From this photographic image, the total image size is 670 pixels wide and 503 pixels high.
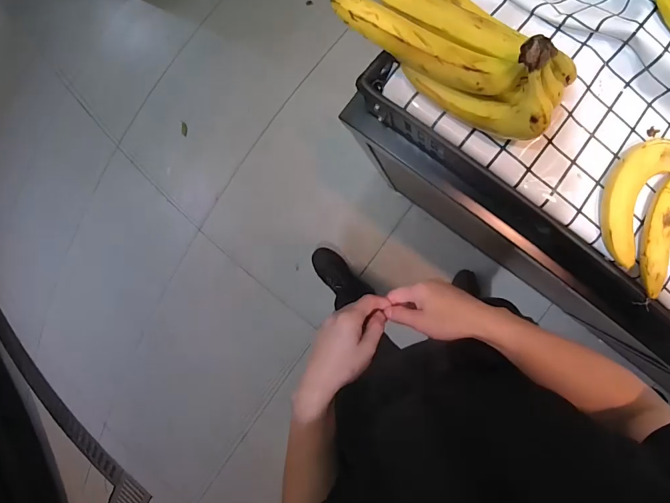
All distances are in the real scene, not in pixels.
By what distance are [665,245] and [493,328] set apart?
0.223m

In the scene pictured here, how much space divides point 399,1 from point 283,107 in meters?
1.101

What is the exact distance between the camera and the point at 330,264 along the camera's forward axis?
1.322 meters

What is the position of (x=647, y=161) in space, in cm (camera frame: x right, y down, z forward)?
(33.9, -9.7, 34.7)

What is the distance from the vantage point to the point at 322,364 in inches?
16.54

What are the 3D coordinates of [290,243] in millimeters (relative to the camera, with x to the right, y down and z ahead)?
(-158, -28, 1462)

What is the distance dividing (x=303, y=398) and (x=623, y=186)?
16.29 inches

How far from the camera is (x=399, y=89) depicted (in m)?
0.438

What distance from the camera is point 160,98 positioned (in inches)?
58.72

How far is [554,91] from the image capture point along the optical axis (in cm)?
31.2

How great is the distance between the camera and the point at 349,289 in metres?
1.266

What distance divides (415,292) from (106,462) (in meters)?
2.005

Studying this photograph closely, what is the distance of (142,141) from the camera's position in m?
1.509

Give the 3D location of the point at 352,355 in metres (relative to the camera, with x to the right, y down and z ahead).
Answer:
(0.016, 0.109, 0.422)

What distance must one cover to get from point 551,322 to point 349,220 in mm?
787

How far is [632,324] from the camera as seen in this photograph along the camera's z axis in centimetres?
46.4

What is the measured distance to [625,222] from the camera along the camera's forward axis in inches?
14.37
